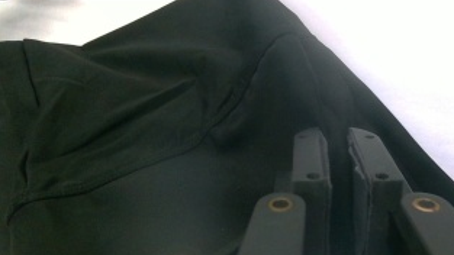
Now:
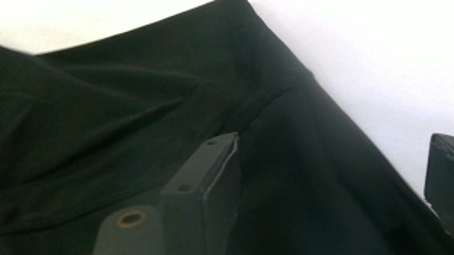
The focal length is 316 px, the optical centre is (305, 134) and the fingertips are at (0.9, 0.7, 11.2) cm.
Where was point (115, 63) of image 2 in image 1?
[136, 42]
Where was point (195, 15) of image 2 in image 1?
out of view
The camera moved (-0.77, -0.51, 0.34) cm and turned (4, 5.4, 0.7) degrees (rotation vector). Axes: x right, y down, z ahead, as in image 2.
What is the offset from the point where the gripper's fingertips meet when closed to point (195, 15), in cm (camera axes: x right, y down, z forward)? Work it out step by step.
In image 1: out of view, so can't triangulate
Depth ≈ 23.0 cm
Right of the camera = (x - centre x) · depth / focal length = (195 - 305) · 23.0 / 316 = -8.0 cm
Down from the camera = (y - centre y) · depth / focal length = (15 - 134) · 23.0 / 316 = -8.7 cm
From the fingertips = (right, down, depth) - fingertips = (-8.0, -8.7, 23.0) - (0.9, 0.7, 11.2) = (-8.9, -9.4, 11.8) cm
If I closed now, would that point be between the fingertips? no
